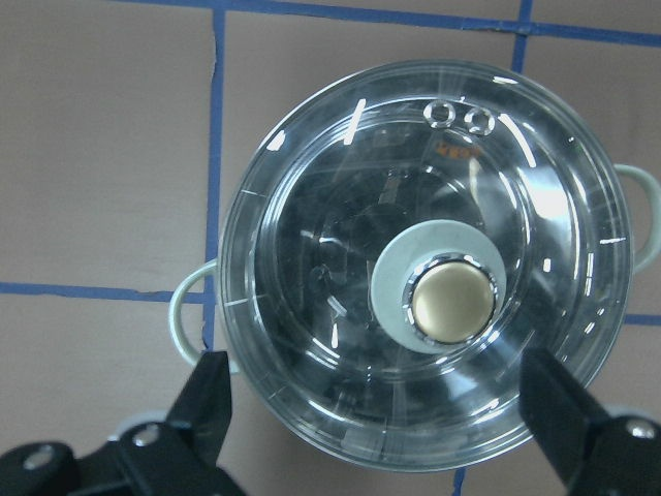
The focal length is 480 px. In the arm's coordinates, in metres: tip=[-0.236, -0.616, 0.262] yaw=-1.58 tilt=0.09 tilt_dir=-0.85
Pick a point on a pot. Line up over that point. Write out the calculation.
Pot: pixel (428, 226)
Where the gripper would land: (340, 247)
Gap right in the picture ≈ 0.038 m
Gap up in the picture ≈ 0.035 m
Picture right, in the arm's axes = (cos(yaw), sin(yaw)) = (cos(-1.58), sin(-1.58)) = (-0.009, -1.000)
Picture up, in the arm's axes = (-sin(yaw), cos(yaw)) = (1.000, -0.009)
Move = gap right × picture right + gap up × picture up = 0.038 × (-0.009, -1.000) + 0.035 × (1.000, -0.009) = (0.035, -0.038) m
Target = tip + move = (-0.236, -0.616) + (0.035, -0.038) = (-0.201, -0.654) m
Distance to move = √(0.035² + (-0.038)²) = 0.052 m
Lined up before moving (within 0.02 m)? 0.052 ≥ 0.02, so no
